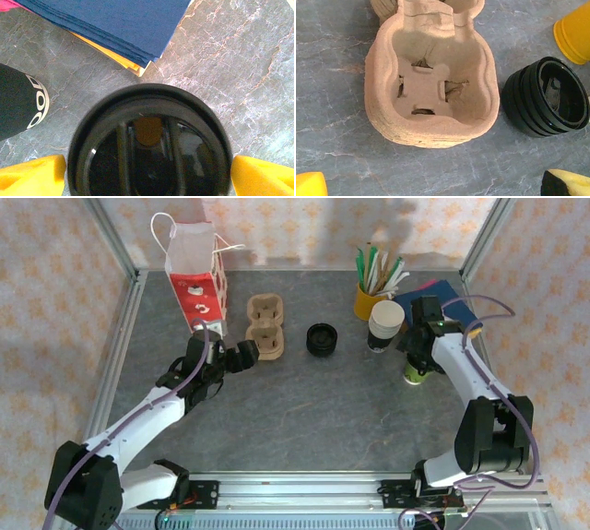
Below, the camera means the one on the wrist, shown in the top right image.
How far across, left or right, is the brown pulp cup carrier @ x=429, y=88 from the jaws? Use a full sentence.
Measured sideways from the fingers, the position of the brown pulp cup carrier @ x=429, y=88 is 0.3 centimetres left.
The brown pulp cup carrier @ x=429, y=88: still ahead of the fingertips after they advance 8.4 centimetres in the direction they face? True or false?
true
